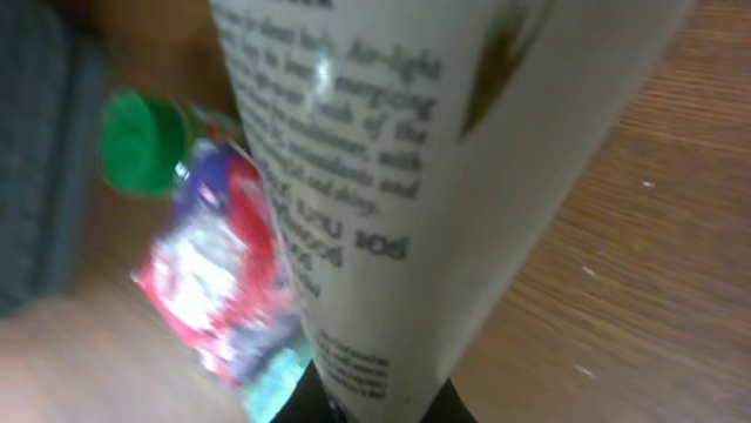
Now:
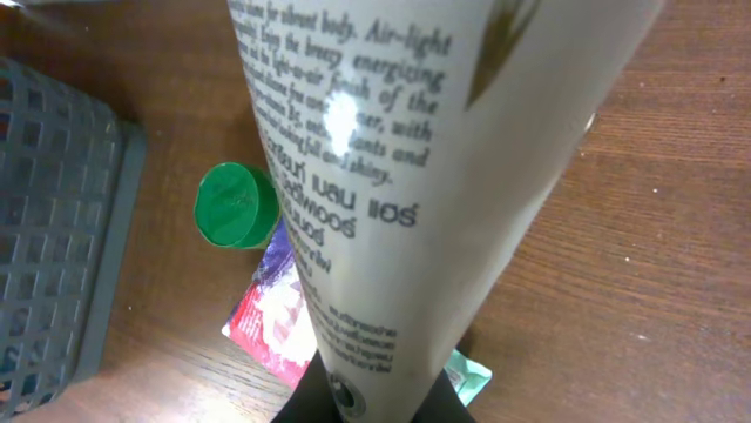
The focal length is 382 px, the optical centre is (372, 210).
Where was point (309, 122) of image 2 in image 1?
moved
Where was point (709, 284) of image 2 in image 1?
[689, 323]
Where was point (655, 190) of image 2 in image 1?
[646, 184]
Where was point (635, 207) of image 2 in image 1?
[613, 203]
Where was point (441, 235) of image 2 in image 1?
moved
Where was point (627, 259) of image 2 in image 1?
[588, 270]
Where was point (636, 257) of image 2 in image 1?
[601, 271]
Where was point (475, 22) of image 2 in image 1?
moved
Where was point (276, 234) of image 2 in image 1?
[184, 183]
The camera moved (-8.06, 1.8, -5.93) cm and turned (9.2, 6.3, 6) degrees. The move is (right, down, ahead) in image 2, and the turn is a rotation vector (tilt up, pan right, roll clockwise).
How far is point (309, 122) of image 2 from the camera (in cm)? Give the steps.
Same point in image 1: it moved, so can't triangulate
Depth ~ 4.6 cm
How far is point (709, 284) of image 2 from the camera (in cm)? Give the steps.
Same point in image 1: (689, 323)
Lens distortion: small
Corrected for the turn = (689, 323) rotated by (-9.2, -6.3, -6) degrees = (650, 349)
Shift in y = 349 - 284 = 65 px
Pixels from centre = 349 - 210 = 139 px
Depth = (focal length * move down - pixels from centre * move ahead) / shift = (382 * 1.8 - 139 * (-5.93)) / 65 = (687.6 - (-824.27)) / 65 = 1511.87 / 65 = 23.3 cm
